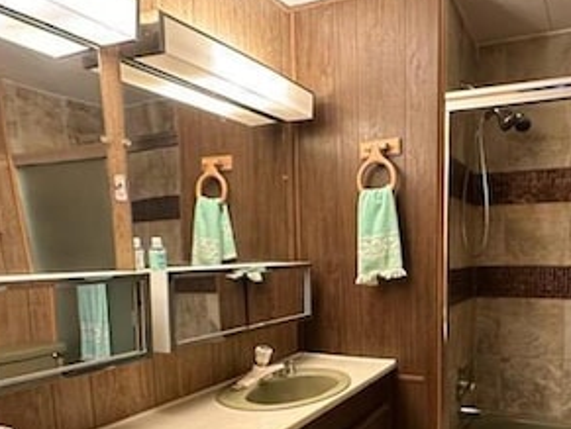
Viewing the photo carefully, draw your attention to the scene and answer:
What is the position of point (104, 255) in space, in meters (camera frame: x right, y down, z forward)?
(-0.51, 0.15, 1.59)

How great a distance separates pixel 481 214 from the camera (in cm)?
266

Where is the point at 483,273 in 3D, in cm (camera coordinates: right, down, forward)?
(115, 34, 266)

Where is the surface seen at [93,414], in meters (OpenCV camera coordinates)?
(-0.54, 0.59, 1.46)

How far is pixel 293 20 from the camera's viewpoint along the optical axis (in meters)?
2.47

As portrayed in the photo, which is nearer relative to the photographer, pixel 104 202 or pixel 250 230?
pixel 104 202

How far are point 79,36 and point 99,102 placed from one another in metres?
0.17

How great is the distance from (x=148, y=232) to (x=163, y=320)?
31 centimetres

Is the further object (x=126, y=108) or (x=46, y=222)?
(x=126, y=108)

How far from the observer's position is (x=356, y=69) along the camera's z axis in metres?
2.26

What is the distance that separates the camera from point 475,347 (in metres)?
2.60

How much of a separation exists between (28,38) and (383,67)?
1261 mm

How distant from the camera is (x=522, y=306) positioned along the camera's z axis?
8.24 ft

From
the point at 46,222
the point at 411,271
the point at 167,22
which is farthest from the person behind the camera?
the point at 411,271

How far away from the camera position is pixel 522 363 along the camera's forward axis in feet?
8.07

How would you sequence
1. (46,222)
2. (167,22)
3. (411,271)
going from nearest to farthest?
(46,222) < (167,22) < (411,271)

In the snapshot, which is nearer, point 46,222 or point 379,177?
point 46,222

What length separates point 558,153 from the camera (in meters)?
2.51

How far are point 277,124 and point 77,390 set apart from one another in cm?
140

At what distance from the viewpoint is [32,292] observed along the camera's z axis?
1342mm

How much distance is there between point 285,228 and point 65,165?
40.2 inches

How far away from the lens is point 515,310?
99.8 inches

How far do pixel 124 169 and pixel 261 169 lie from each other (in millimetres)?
708
